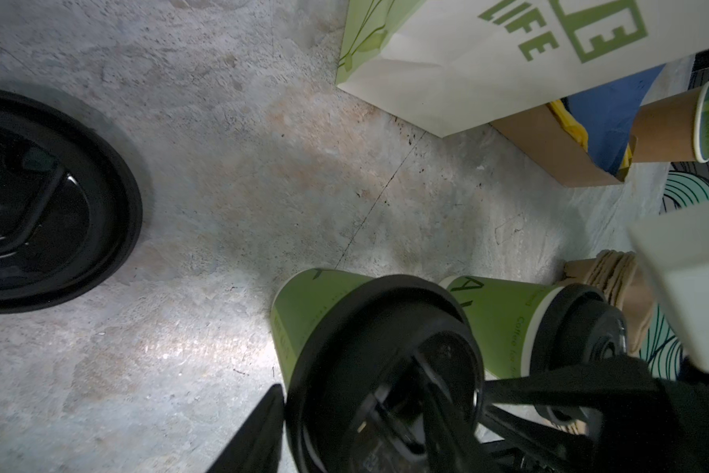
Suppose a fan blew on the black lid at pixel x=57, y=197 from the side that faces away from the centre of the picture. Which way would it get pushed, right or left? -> right
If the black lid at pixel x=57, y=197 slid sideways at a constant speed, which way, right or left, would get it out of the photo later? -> right
